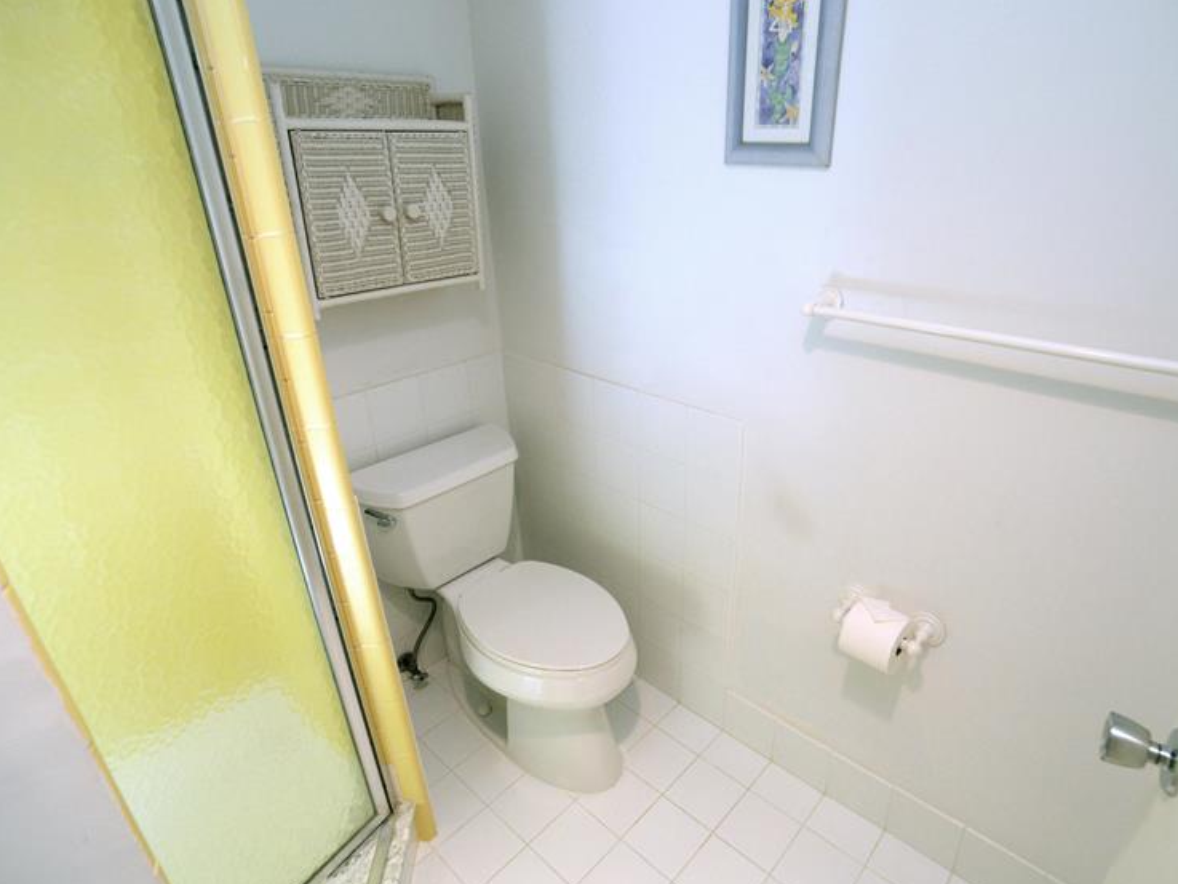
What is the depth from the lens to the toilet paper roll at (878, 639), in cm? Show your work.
Opposite edges: (838, 619), (903, 648)
Physical size across the view ≈ 14.2 cm
Size in the image = √((903 − 838)² + (648 − 619)²) = 71 px
Focal length ≈ 640 px
Depth = focal length × physical size ÷ size in the image = 640 × 14.2 ÷ 71 = 128.0 cm
